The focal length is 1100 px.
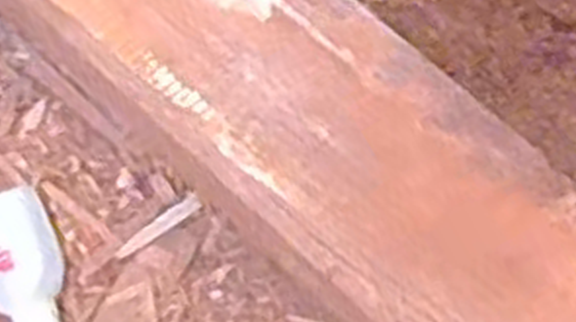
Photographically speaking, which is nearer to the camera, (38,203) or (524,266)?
(524,266)

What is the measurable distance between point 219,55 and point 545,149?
7.94 inches

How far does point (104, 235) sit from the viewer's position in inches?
17.97

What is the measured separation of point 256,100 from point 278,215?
0.108 ft

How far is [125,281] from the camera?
17.69 inches

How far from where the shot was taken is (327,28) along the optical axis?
0.310 m

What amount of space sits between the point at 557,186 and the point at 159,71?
115 millimetres

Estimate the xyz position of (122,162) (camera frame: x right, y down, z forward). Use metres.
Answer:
(-0.070, 0.001, 0.474)

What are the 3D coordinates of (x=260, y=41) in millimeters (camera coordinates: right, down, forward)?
(-8, -34, 310)

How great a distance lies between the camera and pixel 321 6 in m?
0.312

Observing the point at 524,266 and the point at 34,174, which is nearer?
the point at 524,266

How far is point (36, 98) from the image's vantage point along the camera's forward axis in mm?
479

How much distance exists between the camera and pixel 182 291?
0.446 m

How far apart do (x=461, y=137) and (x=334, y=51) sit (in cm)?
4.3

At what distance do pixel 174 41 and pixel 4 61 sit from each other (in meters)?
0.187

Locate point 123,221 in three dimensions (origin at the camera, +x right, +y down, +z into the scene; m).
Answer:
(-0.067, 0.025, 0.457)

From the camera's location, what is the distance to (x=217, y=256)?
451mm

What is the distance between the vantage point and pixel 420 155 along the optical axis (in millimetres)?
299

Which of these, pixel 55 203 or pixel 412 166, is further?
pixel 55 203

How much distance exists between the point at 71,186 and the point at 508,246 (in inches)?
9.06

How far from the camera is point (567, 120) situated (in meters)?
0.464
